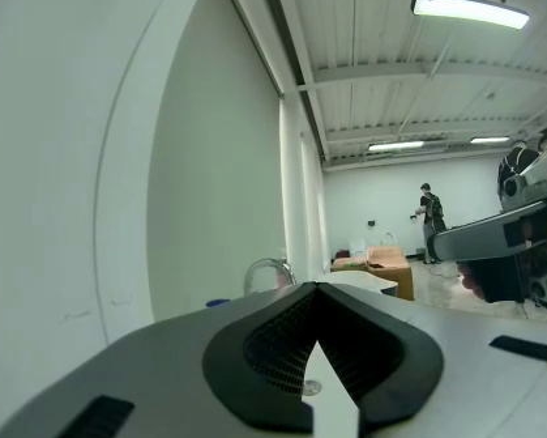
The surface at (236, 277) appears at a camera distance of 0.96 meters.
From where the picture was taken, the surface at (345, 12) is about 1.06 meters away.
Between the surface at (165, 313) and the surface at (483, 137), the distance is 5.56 meters.
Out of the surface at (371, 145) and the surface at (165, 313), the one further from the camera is the surface at (371, 145).
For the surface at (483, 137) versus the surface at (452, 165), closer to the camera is the surface at (483, 137).
